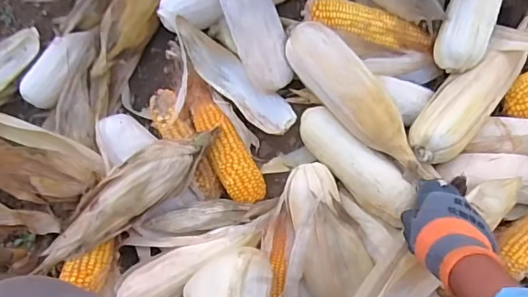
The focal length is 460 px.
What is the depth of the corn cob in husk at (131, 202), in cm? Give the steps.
Edge pixels: (35, 268), (211, 141)
Physical size ~ 28.1 cm
Apparent size = sqrt((211 - 35)**2 + (268 - 141)**2) = 217 px
Depth = focal length * physical size / apparent size = 460 * 28.1 / 217 = 59.6 cm
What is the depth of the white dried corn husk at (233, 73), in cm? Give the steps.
Edge pixels: (175, 27), (288, 130)
Physical size ~ 20.6 cm
Apparent size = sqrt((288 - 175)**2 + (130 - 27)**2) = 153 px
Depth = focal length * physical size / apparent size = 460 * 20.6 / 153 = 61.9 cm
